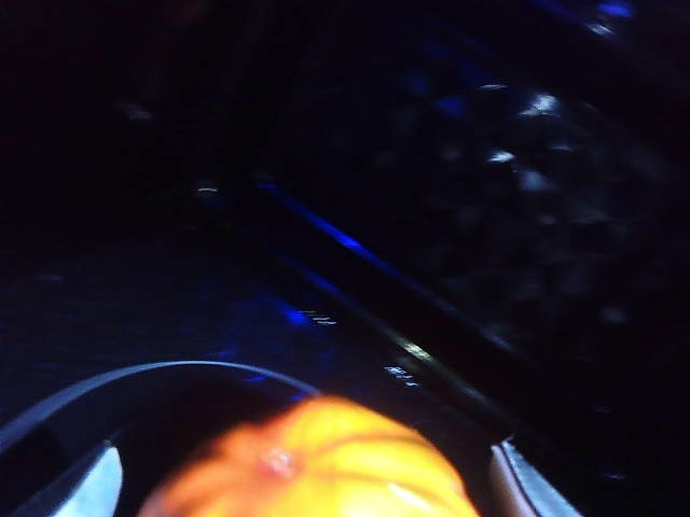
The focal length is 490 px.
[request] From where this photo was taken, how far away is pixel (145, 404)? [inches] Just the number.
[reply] 6.3
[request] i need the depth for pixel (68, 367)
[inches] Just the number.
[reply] 6.2
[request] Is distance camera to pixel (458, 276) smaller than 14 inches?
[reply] Yes.
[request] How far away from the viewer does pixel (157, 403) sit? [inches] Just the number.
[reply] 6.5
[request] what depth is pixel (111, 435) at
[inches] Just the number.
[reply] 5.8
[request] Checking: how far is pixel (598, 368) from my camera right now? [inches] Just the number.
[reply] 10.0
